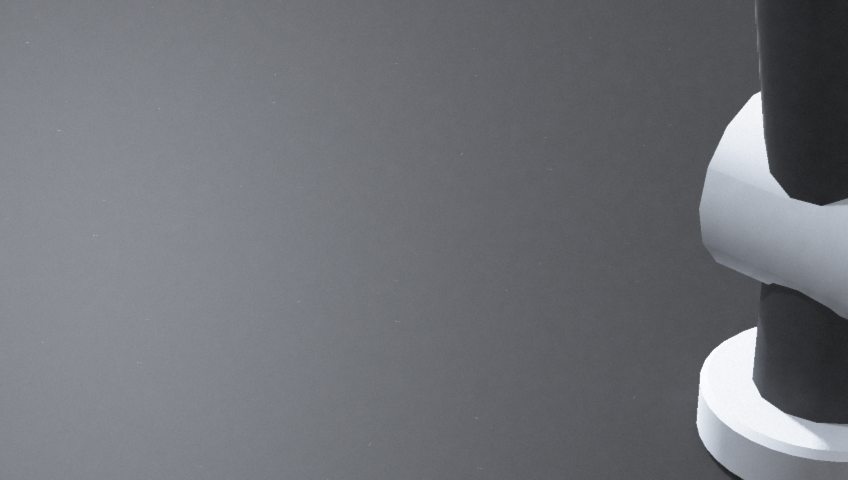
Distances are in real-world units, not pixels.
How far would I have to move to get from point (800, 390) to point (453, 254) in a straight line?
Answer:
302 millimeters
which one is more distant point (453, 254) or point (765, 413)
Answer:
Point (453, 254)
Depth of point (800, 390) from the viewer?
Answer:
1117 millimeters
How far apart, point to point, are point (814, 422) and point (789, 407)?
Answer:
16 millimeters
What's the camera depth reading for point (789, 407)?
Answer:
1125 millimeters
